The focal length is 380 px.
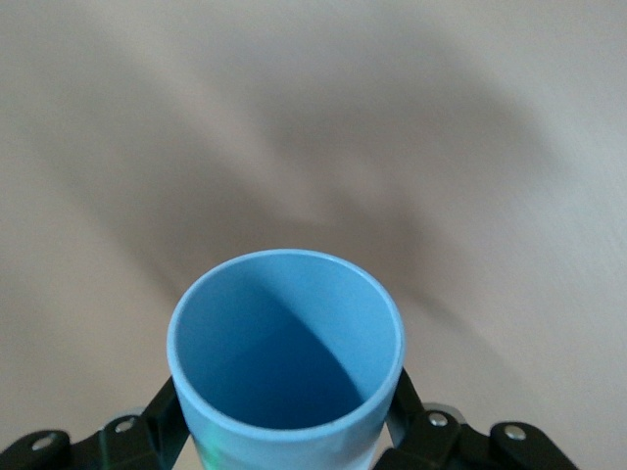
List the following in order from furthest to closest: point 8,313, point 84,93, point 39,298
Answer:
point 8,313
point 39,298
point 84,93

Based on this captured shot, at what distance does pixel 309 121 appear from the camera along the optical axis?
0.198 metres

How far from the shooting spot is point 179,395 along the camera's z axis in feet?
0.351

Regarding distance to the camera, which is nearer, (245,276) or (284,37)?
(245,276)

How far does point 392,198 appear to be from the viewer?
0.189 metres

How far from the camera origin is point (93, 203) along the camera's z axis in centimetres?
27.4

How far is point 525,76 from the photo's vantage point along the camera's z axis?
0.157 metres

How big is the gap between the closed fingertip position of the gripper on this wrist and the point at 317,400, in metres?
0.036

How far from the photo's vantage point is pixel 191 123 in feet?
0.741

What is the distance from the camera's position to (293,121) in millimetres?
201

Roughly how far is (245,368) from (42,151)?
9.51 inches

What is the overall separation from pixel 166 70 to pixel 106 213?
0.372ft

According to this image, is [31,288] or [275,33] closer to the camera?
[275,33]

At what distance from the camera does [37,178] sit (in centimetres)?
29.2

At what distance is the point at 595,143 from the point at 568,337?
86mm

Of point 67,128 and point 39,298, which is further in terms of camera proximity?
point 39,298

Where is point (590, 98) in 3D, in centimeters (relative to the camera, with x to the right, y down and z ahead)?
(11.0, -5.5, 15.0)

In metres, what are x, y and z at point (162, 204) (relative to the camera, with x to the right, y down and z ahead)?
(-0.101, -0.021, 0.249)

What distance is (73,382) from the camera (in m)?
0.332

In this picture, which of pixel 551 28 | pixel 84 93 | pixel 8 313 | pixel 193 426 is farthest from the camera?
pixel 8 313

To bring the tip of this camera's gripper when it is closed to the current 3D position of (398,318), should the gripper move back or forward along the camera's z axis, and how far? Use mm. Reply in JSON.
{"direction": "back", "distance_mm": 31}

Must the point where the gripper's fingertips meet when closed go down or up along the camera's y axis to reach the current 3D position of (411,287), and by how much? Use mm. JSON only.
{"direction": "up", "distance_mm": 34}

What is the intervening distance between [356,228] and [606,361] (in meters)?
0.129

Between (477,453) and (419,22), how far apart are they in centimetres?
16.8

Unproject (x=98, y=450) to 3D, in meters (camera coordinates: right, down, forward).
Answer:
(-0.058, 0.057, 0.100)

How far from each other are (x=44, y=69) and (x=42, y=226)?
4.72 inches

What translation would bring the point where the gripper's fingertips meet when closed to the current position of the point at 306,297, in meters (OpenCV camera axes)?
(0.007, -0.034, -0.001)
